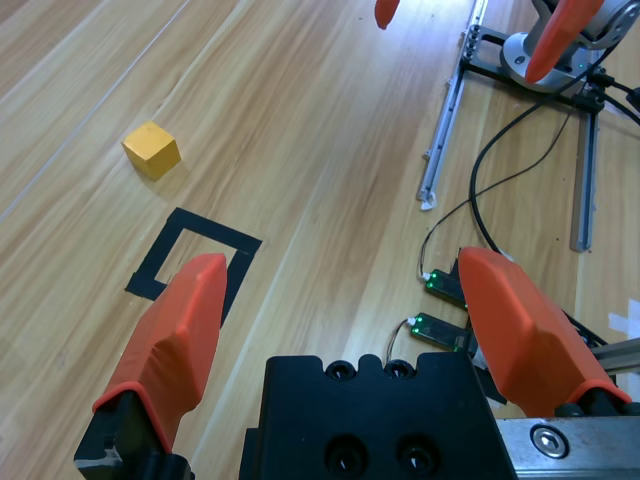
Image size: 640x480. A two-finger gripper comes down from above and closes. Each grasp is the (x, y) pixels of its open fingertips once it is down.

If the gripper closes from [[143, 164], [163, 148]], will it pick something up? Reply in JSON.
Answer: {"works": false, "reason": "too_narrow"}

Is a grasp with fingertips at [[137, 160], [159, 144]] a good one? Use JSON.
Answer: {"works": false, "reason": "too_narrow"}

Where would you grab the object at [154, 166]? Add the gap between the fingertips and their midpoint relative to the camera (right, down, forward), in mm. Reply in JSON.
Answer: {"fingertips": [[131, 173], [178, 143]], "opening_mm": 62, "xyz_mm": [-183, -96, 439]}

